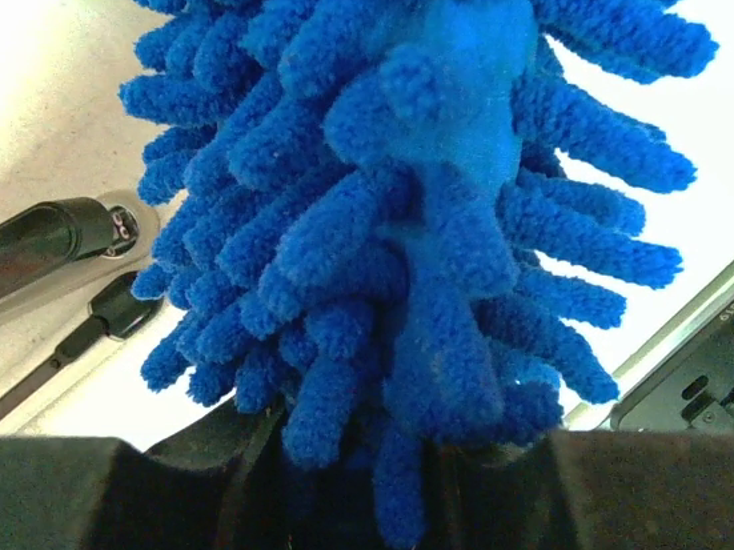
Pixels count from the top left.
Could you figure out which of the surface at <279, 101> and the surface at <88, 204> is farther away?
a: the surface at <88, 204>
b: the surface at <279, 101>
=> a: the surface at <88, 204>
Could you figure out which of the surface at <59, 232> and the surface at <8, 524> is farther away?
a: the surface at <59, 232>
b: the surface at <8, 524>
=> a: the surface at <59, 232>
Could you figure out which of the surface at <51, 350> and the surface at <372, 430> is farther away?
a: the surface at <51, 350>
b: the surface at <372, 430>
=> a: the surface at <51, 350>
